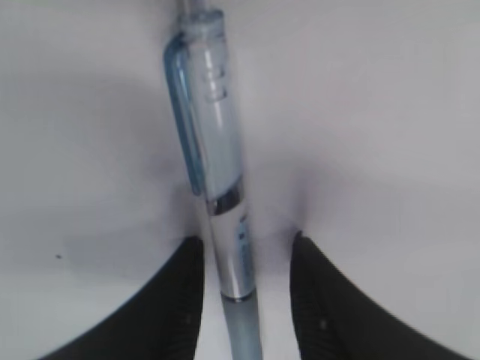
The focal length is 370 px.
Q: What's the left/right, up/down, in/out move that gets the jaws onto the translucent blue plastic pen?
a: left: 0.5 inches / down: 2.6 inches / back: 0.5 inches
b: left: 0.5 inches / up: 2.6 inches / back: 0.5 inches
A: b
